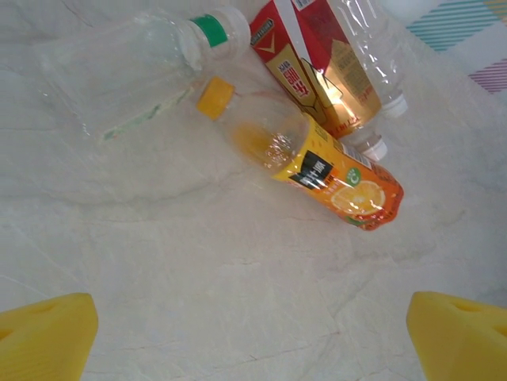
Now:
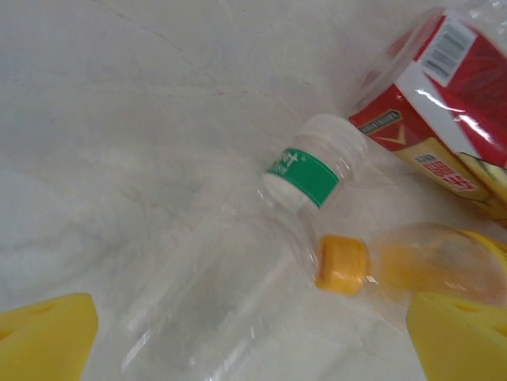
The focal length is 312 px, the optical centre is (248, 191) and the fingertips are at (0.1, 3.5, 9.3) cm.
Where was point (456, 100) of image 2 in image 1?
[304, 21]
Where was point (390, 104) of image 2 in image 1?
[268, 13]
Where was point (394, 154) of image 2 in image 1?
[268, 66]
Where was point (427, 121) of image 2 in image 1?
[286, 28]
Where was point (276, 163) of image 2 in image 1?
[193, 20]
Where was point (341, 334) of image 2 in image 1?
[205, 169]
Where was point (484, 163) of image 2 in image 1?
[314, 69]
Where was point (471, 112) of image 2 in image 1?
[311, 32]
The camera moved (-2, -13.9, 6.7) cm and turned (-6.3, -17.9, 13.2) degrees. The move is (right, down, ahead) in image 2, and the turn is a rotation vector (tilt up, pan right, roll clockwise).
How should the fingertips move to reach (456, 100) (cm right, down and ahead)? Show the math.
Same point in image 1: (304, 21)
Lens distortion: small
Without the rotation = (304, 21) rotated by (6.3, 17.9, -13.2) degrees = (368, -68)
Shift in y = -68 - 100 = -168 px
Pixels from centre = -68 - 191 = -259 px
Depth = (focal length * move down - pixels from centre * move ahead) / shift = (312 * (-13.9) - (-259) * 6.7) / (-168) = (-4336.8 - (-1735.3)) / (-168) = -2601.5 / (-168) = 15.5 cm
Right of the camera ~ 10.5 cm
Down from the camera ~ -4.6 cm
From the fingertips = (right, down, depth) - fingertips = (10.5, -4.6, 15.5) - (0.1, 3.5, 9.3) = (10.4, -8.1, 6.2) cm
Would closing now pinch that exact spot? no
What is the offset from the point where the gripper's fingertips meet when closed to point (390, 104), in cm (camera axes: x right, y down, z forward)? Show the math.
Same point in image 1: (268, 13)
Lens distortion: small
Without the rotation = (268, 13) rotated by (6.3, 17.9, -13.2) degrees = (323, -59)
Shift in y = -59 - 104 = -163 px
Pixels from centre = -59 - 191 = -250 px
Depth = (focal length * move down - pixels from centre * move ahead) / shift = (312 * (-13.9) - (-250) * 6.7) / (-163) = (-4336.8 - (-1675)) / (-163) = -2661.8 / (-163) = 16.3 cm
Right of the camera = (x - centre x) * depth / focal length = (390 - 248) * 16.3 / 312 = 7.4 cm
Down from the camera = (y - centre y) * depth / focal length = (104 - 191) * 16.3 / 312 = -4.5 cm
From the fingertips = (right, down, depth) - fingertips = (7.4, -4.5, 16.3) - (0.1, 3.5, 9.3) = (7.3, -8.0, 7.0) cm
Would closing now pinch that exact spot? no
